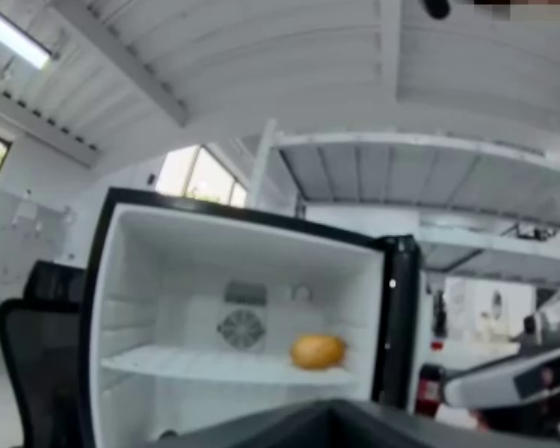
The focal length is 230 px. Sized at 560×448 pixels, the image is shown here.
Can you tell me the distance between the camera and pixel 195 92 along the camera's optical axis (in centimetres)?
208.7

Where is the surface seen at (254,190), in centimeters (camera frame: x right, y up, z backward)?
(-10.7, 13.9, -99.0)

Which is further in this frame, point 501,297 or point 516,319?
point 501,297

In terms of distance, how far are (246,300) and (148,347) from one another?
0.677 feet

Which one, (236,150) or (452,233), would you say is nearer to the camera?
(452,233)

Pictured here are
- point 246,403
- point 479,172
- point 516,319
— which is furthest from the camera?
point 516,319

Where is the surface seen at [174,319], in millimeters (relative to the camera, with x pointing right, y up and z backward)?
(-217, -176, -417)

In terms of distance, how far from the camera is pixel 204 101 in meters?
2.18

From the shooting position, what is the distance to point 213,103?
2.19 metres

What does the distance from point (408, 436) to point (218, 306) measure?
447 millimetres

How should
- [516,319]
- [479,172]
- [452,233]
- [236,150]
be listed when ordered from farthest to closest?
[236,150] → [516,319] → [479,172] → [452,233]

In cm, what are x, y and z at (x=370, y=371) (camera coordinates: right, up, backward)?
(12.2, -20.3, -25.2)

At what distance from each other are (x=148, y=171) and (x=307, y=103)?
3.16 m

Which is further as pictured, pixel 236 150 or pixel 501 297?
pixel 236 150

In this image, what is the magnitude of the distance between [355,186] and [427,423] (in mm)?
1324

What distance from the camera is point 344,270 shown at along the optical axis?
1.281ft

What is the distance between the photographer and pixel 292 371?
0.933 ft

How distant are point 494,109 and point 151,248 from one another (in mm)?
2218

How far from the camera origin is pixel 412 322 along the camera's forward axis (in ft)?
0.80

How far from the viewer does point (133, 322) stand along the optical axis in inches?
12.44

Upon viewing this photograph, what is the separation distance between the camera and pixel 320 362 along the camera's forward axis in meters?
0.29

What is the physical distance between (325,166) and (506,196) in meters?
1.00

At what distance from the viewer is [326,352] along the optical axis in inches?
11.89
